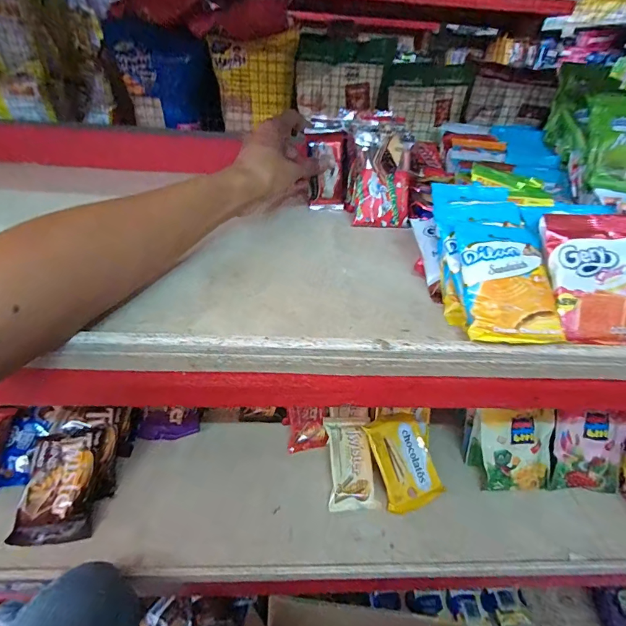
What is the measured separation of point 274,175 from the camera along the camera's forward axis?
1.199 feet

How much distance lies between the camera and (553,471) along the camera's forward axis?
23.28 inches

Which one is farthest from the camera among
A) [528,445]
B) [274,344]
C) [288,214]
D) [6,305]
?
[528,445]

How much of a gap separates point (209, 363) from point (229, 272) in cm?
11.3

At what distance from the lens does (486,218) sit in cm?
31.1

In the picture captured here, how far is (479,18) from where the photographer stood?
4.820ft

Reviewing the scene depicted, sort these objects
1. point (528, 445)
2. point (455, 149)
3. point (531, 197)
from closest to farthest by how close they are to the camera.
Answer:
point (531, 197) → point (455, 149) → point (528, 445)

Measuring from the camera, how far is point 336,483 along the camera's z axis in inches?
22.28

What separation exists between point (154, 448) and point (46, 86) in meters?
0.582

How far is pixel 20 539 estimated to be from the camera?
0.496m

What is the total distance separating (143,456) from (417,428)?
1.501 ft

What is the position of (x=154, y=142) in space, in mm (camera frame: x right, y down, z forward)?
(-247, -267, 580)

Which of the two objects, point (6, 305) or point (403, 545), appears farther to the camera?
point (403, 545)

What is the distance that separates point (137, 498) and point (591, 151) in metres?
0.777

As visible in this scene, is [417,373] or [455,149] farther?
[455,149]

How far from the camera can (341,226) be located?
44.2 centimetres

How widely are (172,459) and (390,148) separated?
0.589 meters

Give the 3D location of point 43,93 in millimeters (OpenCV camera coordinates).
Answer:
(-390, -319, 537)

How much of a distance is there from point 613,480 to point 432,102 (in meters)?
0.654

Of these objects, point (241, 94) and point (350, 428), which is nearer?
point (241, 94)

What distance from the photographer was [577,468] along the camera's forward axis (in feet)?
1.897

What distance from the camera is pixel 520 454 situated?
0.576 meters

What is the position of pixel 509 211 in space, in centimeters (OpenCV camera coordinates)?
(17.1, -8.8, 32.3)
